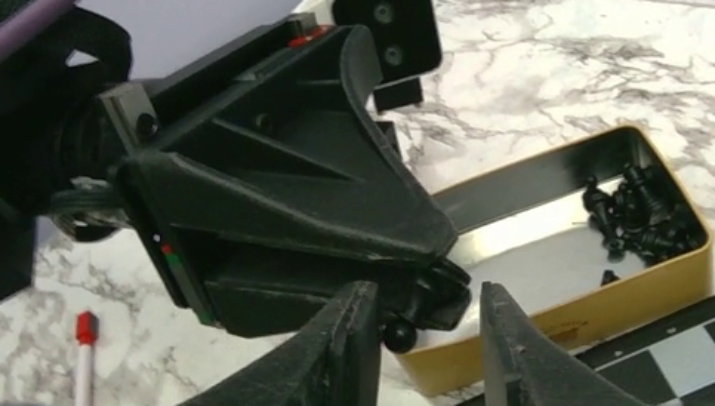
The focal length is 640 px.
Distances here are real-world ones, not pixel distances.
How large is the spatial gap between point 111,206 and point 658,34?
46.9cm

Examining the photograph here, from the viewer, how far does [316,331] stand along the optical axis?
0.363 feet

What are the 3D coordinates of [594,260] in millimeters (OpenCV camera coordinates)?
(153, 37, 398)

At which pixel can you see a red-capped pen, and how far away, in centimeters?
(83, 368), 52.0 centimeters

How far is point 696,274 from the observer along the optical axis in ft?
1.068

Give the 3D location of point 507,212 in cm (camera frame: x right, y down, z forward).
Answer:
(10.7, 0.7, 44.7)

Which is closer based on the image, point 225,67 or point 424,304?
point 424,304

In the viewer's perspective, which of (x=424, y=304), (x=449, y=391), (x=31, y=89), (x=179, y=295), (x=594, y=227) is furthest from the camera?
(x=594, y=227)

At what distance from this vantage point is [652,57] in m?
0.506

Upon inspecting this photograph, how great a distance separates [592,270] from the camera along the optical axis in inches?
15.47

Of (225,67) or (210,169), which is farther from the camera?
(225,67)

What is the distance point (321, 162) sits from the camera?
6.87 inches

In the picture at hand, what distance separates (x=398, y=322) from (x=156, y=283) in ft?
1.470

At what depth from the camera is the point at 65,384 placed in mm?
524

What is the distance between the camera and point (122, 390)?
49.6 centimetres

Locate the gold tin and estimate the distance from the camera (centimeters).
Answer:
(560, 257), 41.1 centimeters

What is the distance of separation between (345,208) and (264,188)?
0.026 meters

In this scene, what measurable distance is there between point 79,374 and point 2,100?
353 millimetres

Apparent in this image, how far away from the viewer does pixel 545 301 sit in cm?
39.1
